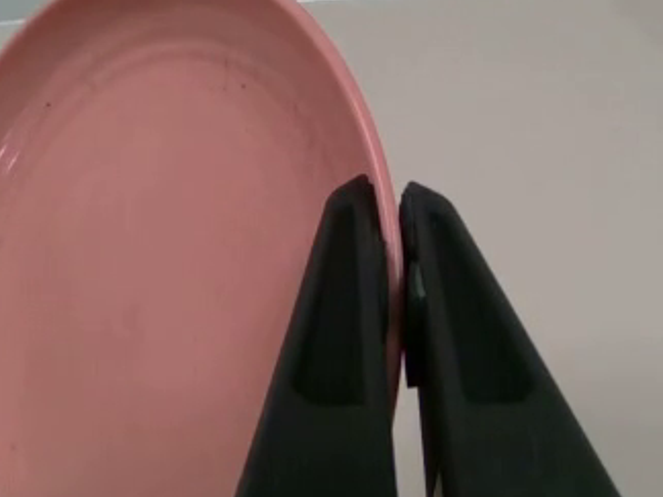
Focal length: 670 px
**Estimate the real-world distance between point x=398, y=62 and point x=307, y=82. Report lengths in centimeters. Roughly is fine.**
48

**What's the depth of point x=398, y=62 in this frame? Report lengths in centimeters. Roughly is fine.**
59

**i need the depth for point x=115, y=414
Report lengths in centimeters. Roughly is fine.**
16

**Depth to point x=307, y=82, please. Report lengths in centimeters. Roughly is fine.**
13

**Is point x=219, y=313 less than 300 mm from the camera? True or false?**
True

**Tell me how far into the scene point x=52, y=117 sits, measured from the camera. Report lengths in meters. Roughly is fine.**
0.18

